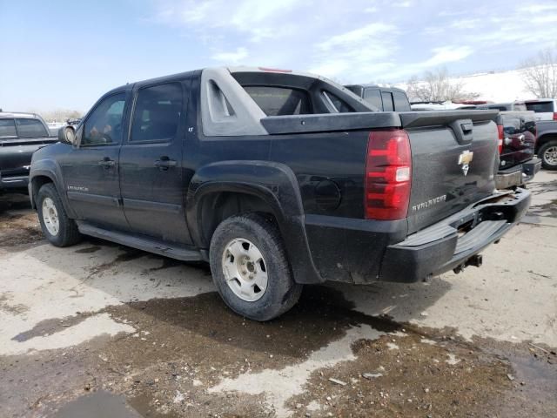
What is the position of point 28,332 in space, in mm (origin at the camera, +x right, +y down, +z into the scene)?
(-1955, 962, 3420)

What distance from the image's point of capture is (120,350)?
3.08 meters

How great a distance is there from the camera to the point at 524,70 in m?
66.9

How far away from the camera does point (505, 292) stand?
150 inches

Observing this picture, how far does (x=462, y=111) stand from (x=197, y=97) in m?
2.10

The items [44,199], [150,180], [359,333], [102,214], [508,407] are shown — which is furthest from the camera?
[44,199]

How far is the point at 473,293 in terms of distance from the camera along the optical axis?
3.82 meters

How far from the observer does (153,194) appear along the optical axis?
3.95m

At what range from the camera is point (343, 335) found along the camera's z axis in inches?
126

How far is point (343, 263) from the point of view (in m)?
2.80

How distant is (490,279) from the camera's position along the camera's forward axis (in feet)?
13.4

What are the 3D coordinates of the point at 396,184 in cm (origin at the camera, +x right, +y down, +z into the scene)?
(69, -14, 256)

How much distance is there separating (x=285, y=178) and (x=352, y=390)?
137 centimetres

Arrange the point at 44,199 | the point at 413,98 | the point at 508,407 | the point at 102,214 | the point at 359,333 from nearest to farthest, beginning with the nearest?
1. the point at 508,407
2. the point at 359,333
3. the point at 102,214
4. the point at 44,199
5. the point at 413,98

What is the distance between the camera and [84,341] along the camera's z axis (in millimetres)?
3227

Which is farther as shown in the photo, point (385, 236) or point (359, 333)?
point (359, 333)

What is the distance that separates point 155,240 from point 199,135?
1246mm

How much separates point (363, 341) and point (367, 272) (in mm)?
668

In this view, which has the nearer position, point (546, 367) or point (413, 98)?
point (546, 367)

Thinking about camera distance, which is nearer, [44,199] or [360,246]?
[360,246]

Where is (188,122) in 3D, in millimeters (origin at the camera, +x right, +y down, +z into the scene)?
(-756, -726, 3672)

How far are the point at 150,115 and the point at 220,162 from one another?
4.01ft

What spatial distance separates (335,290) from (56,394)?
234 centimetres
